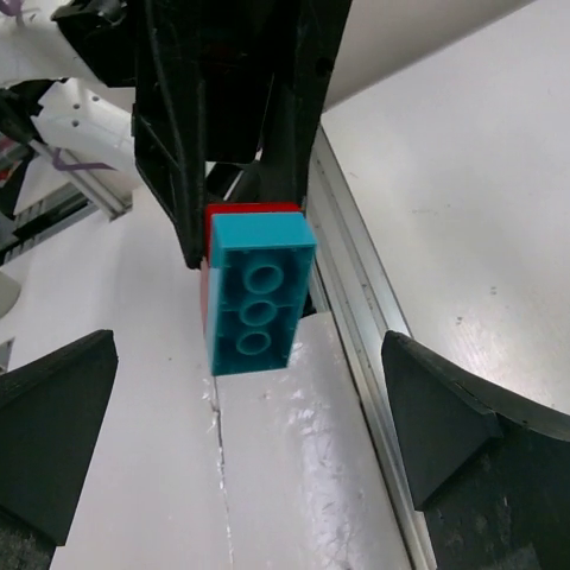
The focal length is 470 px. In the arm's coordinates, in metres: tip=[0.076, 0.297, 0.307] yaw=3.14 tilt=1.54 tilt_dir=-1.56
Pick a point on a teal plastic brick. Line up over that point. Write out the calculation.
Teal plastic brick: at (261, 252)
Where the gripper would land: (431, 517)
Offset right in the picture ≈ 0.014 m (measured parallel to the ground, though from here the point appears left of the landing spot)
Offset up in the picture ≈ 0.020 m
Picture right, in the arm's axes = (cos(yaw), sin(yaw)) = (cos(3.14), sin(3.14)) = (-1.000, 0.002)
Picture up, in the arm's axes = (-sin(yaw), cos(yaw)) = (-0.002, -1.000)
Move = offset right × picture right + offset up × picture up = 0.014 × (-1.000, 0.002) + 0.020 × (-0.002, -1.000) = (-0.014, -0.020) m
Goal = tip + move = (0.076, 0.297) + (-0.014, -0.020) = (0.062, 0.277) m
Length of the move = √((-0.014)² + (-0.020)²) = 0.024 m
Lined up to begin with (within 0.02 m)? 0.024 ≥ 0.02, so no
